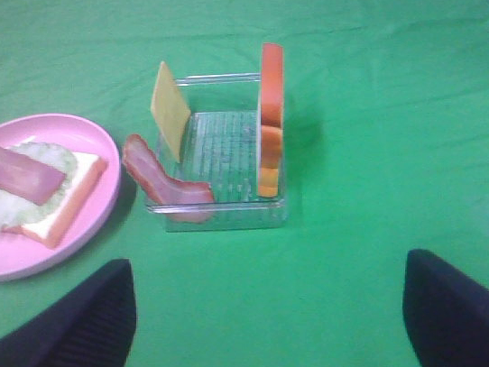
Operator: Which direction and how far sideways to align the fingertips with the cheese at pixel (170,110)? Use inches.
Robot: 4 in left
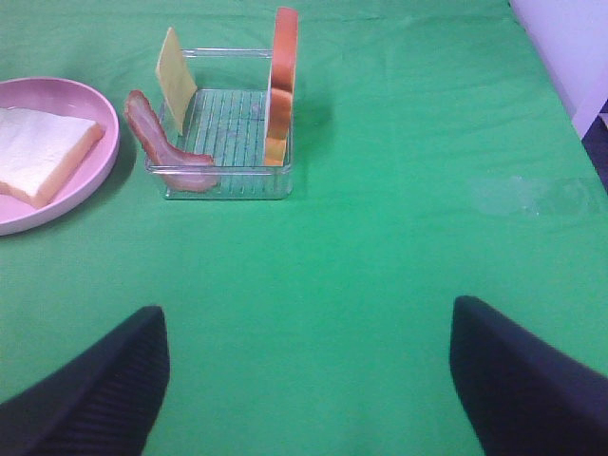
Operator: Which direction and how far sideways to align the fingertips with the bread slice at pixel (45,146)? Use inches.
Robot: 10 in left
